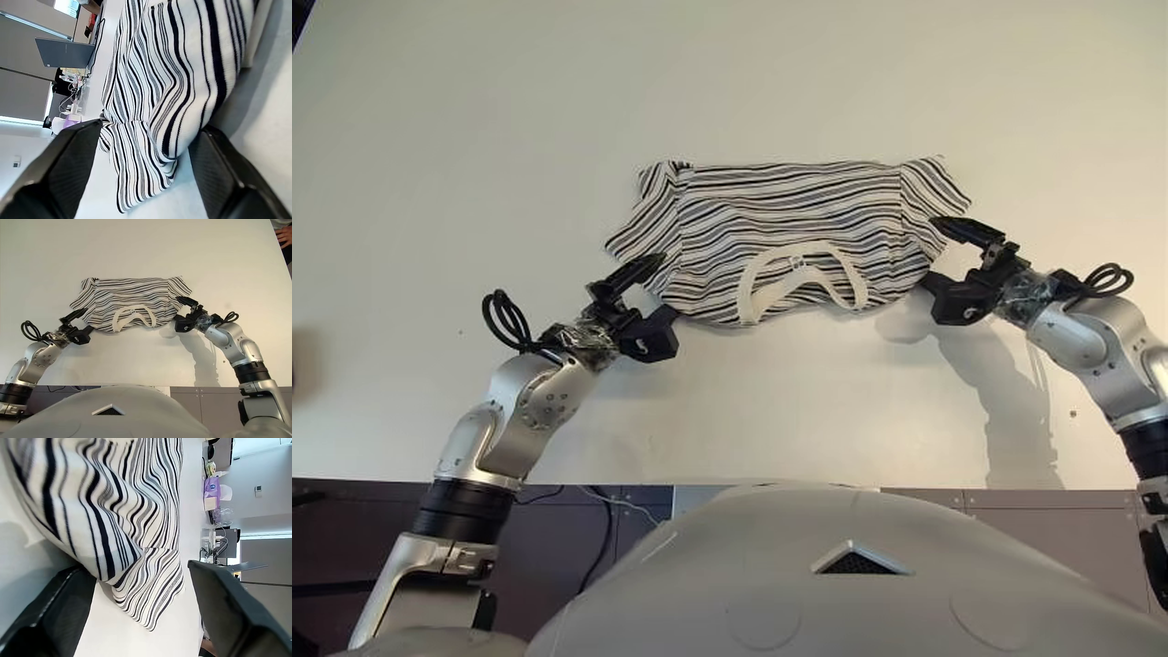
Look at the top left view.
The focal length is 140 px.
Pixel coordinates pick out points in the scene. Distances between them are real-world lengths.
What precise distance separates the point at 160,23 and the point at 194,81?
0.057 meters

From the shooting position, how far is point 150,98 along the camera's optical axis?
0.127 metres

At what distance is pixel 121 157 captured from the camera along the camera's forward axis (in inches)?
6.30

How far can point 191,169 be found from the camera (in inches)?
3.42

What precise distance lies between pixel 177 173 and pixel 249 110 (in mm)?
58

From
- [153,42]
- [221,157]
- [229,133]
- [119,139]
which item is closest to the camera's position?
[221,157]

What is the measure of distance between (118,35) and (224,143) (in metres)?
0.237

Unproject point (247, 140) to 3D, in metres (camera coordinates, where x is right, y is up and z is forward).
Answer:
(0.052, -0.012, 0.072)

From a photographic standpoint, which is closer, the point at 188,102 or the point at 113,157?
the point at 188,102

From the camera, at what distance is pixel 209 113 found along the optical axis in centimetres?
6.7

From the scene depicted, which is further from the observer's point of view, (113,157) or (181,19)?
(113,157)

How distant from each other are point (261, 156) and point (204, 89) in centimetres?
4.2

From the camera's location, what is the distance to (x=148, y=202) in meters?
0.122

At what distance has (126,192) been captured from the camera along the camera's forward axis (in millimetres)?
138

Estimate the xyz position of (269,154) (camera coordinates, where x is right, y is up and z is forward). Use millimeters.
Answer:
(57, -18, 65)

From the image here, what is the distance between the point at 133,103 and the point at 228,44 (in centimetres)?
10.9

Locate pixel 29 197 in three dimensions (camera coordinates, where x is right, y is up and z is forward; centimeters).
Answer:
(-4.0, -2.8, 4.7)

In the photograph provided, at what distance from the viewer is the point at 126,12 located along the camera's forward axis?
0.710ft

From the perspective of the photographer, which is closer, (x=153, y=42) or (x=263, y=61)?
(x=263, y=61)

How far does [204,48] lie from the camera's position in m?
0.072

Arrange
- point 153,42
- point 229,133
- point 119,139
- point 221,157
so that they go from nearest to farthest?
point 221,157, point 229,133, point 153,42, point 119,139

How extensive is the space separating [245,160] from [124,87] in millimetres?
151

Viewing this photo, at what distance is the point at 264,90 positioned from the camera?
69 mm
